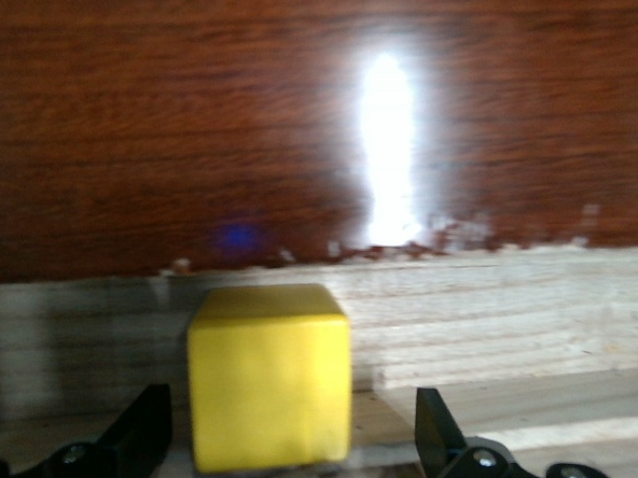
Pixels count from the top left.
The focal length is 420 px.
What's the distance from my viewpoint to the spot at pixel (194, 476) in mm?
Answer: It's roughly 138 mm from the lens.
Compute the depth of the yellow block in camera coordinates. (in mm)
Answer: It's roughly 122 mm from the lens.
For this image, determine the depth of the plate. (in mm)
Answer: I can't answer that: there isn't a plate in the photo.
